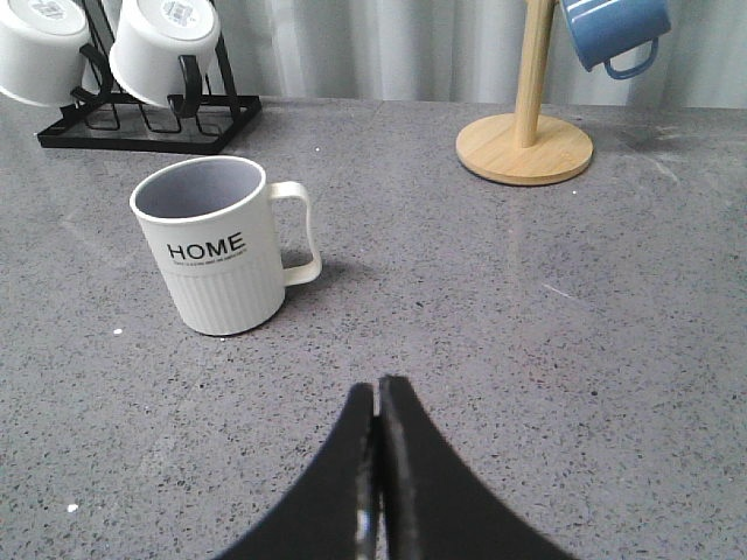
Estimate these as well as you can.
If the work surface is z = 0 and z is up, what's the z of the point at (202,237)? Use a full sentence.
Relative to the work surface, the height of the point at (202,237) is 85 mm.
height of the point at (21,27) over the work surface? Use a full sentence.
Measured up from the work surface, the point at (21,27) is at 141 mm.
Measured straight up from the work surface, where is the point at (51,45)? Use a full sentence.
Measured up from the work surface, the point at (51,45) is at 120 mm.
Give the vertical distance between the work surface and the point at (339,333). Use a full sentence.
Relative to the work surface, the height of the point at (339,333) is 0 mm.
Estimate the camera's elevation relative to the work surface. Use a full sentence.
The camera is 262 mm above the work surface.
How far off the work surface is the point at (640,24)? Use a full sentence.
Measured up from the work surface, the point at (640,24) is at 130 mm.
